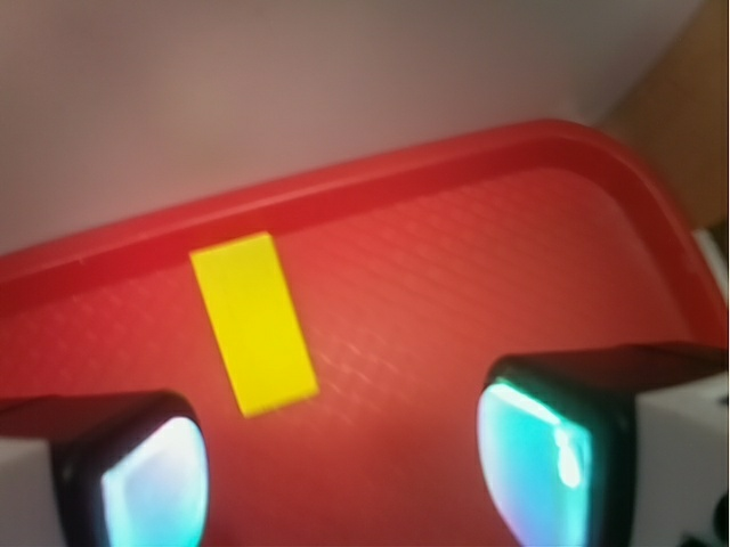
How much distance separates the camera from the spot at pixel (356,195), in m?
Looks like 0.165 m.
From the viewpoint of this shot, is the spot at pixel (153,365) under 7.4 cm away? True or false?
false
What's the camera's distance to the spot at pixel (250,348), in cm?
Roughly 14.2 cm from the viewpoint.
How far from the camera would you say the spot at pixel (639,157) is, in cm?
The camera is 18.1 cm from the spot at pixel (639,157).
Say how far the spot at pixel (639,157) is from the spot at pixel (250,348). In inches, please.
It comes to 8.3 in.
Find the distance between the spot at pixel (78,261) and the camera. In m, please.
Maybe 0.142 m.
